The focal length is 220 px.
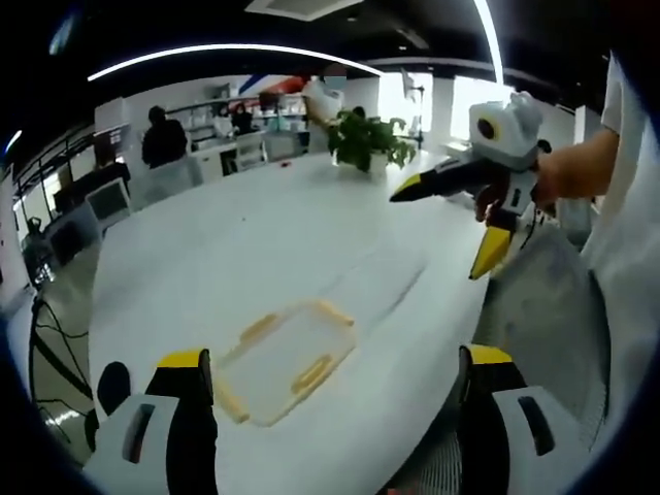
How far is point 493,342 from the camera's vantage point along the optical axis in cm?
23.9

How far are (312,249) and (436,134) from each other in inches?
228.25

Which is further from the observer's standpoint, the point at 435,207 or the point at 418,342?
the point at 435,207

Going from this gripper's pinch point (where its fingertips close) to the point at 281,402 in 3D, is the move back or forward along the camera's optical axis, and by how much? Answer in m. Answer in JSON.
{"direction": "forward", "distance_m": 0.071}

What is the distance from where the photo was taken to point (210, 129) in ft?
12.335

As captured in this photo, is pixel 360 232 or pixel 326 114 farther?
pixel 326 114

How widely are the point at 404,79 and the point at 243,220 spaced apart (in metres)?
2.093

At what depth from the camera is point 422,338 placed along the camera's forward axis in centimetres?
26.7

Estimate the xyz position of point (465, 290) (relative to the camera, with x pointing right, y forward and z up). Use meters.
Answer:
(0.234, 0.339, -0.075)

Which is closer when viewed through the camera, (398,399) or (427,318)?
(398,399)

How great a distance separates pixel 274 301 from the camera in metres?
0.327

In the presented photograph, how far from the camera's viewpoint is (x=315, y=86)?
137.6 centimetres

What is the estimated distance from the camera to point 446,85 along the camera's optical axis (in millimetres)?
3859

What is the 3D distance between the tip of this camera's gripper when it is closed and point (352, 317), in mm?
188

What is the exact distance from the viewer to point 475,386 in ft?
0.203

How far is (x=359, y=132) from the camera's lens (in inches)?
29.44

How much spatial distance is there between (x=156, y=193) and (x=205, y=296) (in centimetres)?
95.3

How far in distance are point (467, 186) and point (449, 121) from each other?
5.812m

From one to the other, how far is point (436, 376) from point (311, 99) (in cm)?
179.2

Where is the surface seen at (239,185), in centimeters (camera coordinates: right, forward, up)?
(-41.4, 85.6, 27.3)

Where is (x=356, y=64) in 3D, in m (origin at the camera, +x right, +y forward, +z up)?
(0.530, 4.120, 4.704)

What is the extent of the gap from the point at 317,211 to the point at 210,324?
1.352 feet

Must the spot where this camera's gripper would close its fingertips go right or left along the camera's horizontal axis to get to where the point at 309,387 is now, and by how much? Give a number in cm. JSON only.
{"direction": "left", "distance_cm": 2.5}

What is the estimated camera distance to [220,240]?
47.5 centimetres

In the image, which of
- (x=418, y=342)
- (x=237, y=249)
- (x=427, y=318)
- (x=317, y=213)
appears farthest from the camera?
(x=317, y=213)

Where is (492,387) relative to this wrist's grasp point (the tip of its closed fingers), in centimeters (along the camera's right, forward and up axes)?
(6.4, -6.9, -0.4)

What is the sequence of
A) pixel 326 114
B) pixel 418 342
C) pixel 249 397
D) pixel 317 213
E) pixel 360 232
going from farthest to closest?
1. pixel 326 114
2. pixel 317 213
3. pixel 360 232
4. pixel 418 342
5. pixel 249 397
